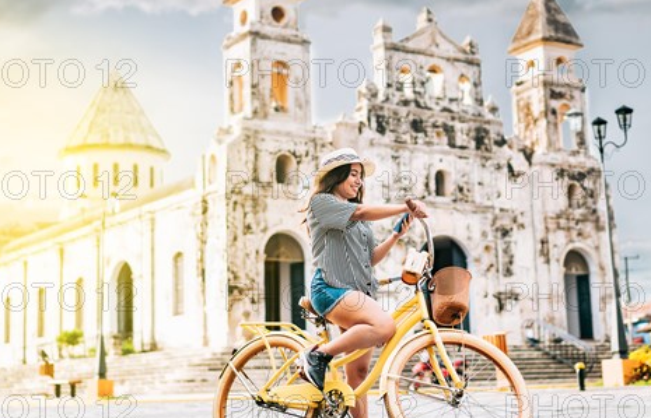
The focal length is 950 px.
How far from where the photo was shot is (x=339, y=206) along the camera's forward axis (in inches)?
203

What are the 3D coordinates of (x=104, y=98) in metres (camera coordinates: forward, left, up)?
(46.86, 10.83, 5.42)

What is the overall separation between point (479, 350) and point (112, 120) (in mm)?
42480

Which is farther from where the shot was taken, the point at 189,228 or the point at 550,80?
the point at 550,80

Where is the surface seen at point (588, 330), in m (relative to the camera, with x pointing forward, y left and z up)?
(33.51, -9.42, -4.36)

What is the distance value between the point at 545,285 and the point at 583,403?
20739 millimetres

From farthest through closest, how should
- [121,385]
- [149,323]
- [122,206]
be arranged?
[122,206] > [149,323] > [121,385]

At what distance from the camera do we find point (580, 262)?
115ft

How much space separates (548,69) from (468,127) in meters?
4.47

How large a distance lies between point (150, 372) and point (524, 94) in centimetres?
1794

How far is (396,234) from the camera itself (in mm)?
5055

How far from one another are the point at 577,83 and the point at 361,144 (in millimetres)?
9885

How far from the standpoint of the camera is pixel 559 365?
28.5 m

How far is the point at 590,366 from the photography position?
29.0 m

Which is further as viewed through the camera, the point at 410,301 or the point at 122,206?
the point at 122,206

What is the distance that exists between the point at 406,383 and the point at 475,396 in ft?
1.19

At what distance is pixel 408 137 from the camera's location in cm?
3118

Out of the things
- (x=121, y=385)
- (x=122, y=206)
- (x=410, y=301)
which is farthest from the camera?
(x=122, y=206)

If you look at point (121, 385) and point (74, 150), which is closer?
point (121, 385)

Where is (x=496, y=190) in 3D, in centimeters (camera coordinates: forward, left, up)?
(3286, -597, 64)

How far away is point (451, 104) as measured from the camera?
32.3 meters

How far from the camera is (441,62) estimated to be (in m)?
32.6

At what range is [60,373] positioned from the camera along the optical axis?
2995cm
